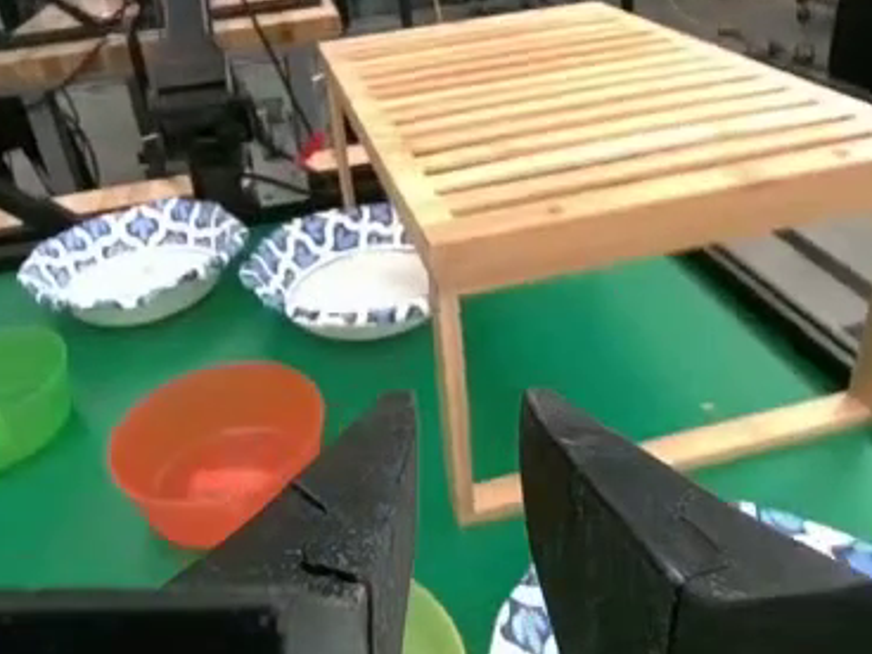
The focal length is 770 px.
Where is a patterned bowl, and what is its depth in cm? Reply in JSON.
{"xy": [126, 268], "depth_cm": 60.0}
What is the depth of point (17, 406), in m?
0.420
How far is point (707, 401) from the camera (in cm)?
44.9
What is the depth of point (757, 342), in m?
0.491
